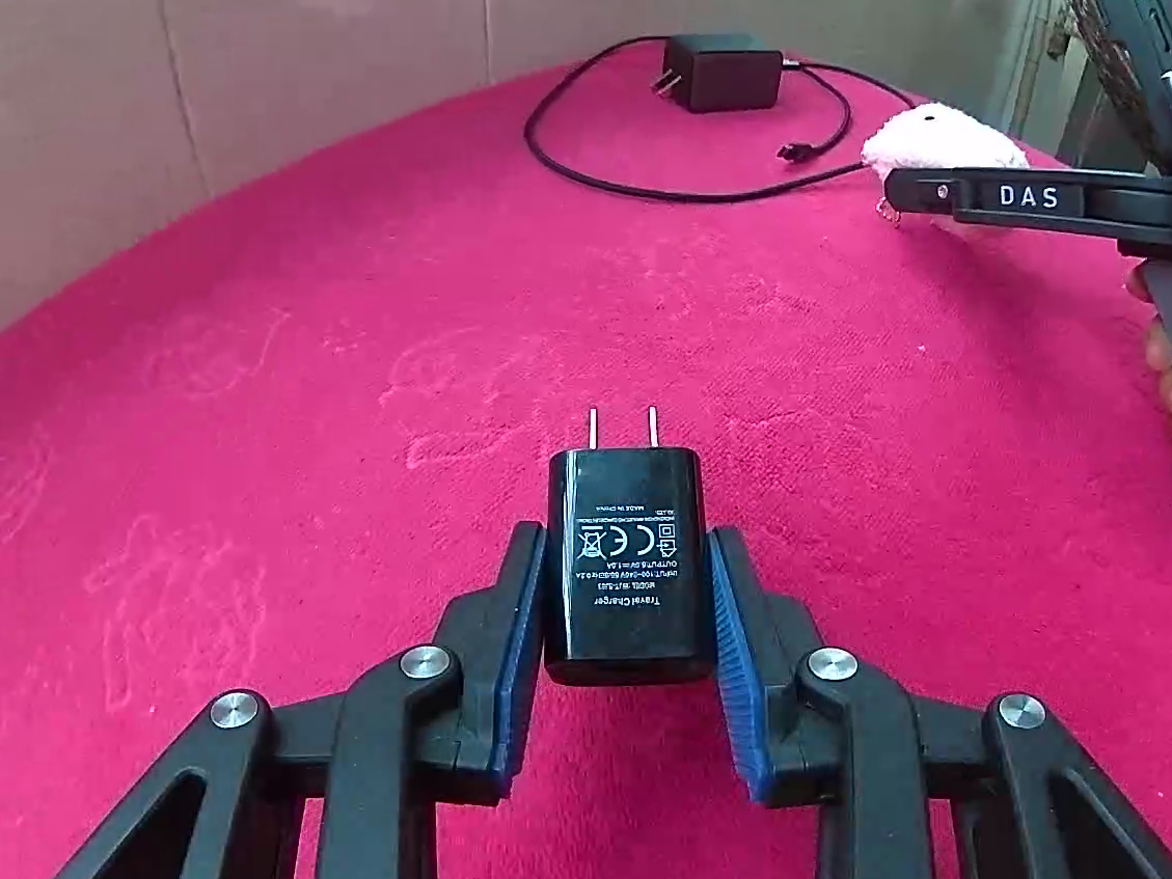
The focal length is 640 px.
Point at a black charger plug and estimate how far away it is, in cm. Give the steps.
Location: (628, 570)
Edge pixels: (546, 550), (704, 542)
Size in pixels = √((704 - 546)² + (550 - 542)²) = 158 px
True size ≈ 2.8 cm
Depth = focal length × true size / size in pixels = 640 × 2.8 / 158 = 11.3 cm
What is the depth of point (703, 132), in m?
0.34
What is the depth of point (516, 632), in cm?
8.8
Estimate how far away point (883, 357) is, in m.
0.22
